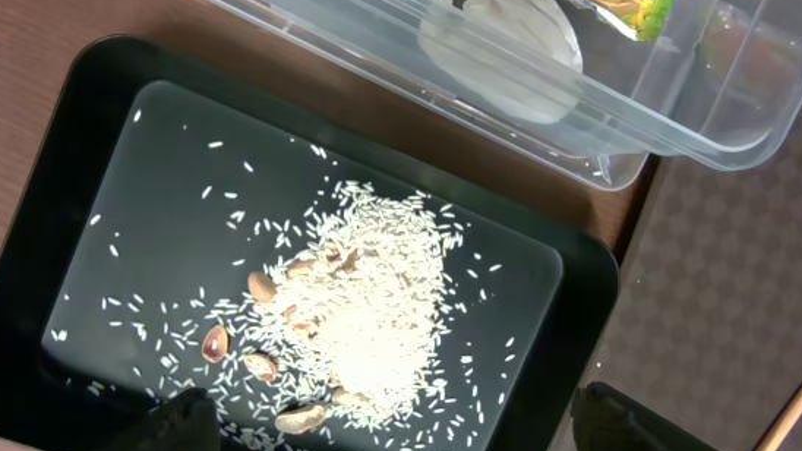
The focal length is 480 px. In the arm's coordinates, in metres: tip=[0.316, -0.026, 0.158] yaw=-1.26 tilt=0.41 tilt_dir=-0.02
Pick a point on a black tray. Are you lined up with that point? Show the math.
Black tray: at (25, 400)
Going straight down, the gripper lands at: (347, 283)
Offset right in the picture ≈ -0.160 m
Offset up in the picture ≈ -0.057 m
Picture right, in the arm's axes = (cos(yaw), sin(yaw)) = (cos(-1.26), sin(-1.26)) = (0.306, -0.952)
Picture up, in the arm's axes = (-sin(yaw), cos(yaw)) = (0.952, 0.306)
Move = offset right × picture right + offset up × picture up = -0.160 × (0.306, -0.952) + (-0.057) × (0.952, 0.306) = (-0.103, 0.135) m
Target = tip + move = (0.316, -0.026) + (-0.103, 0.135) = (0.213, 0.109) m
Distance to move = √((-0.103)² + 0.135²) = 0.170 m
Lined up (within 0.02 m)? 0.170 ≥ 0.02, so no
